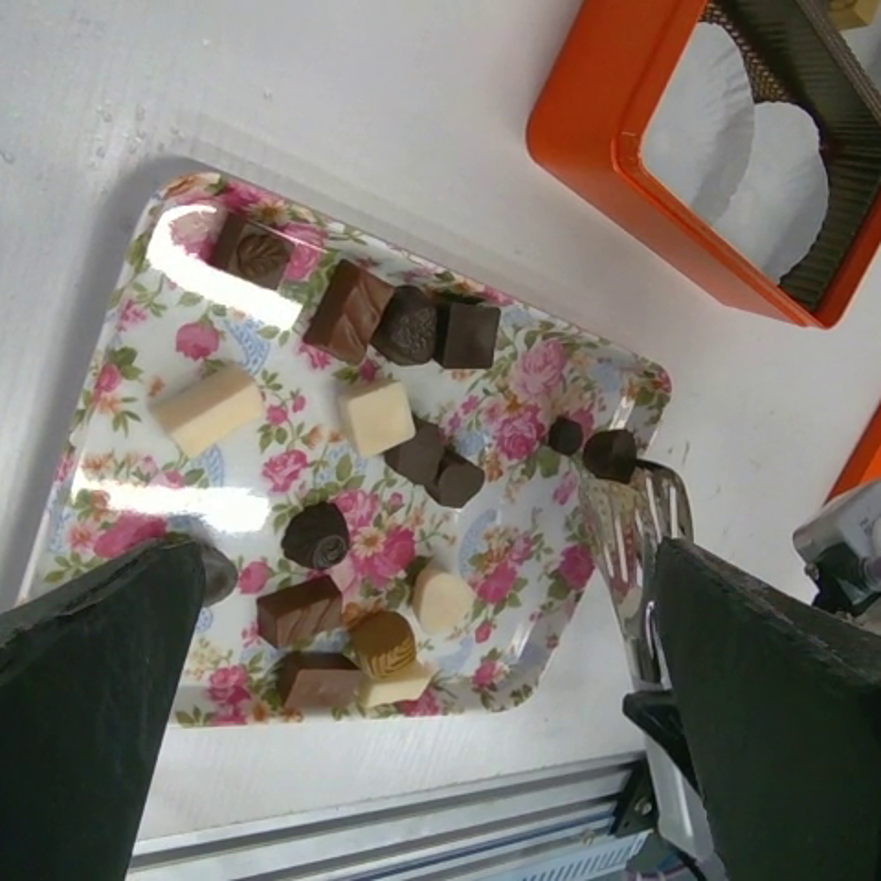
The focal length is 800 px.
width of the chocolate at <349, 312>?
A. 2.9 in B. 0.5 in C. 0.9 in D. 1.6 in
C
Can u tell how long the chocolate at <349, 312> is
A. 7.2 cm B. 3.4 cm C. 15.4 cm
B
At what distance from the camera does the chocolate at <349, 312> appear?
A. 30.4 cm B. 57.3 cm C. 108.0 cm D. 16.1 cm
A
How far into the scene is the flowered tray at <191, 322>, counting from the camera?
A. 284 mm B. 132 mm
A
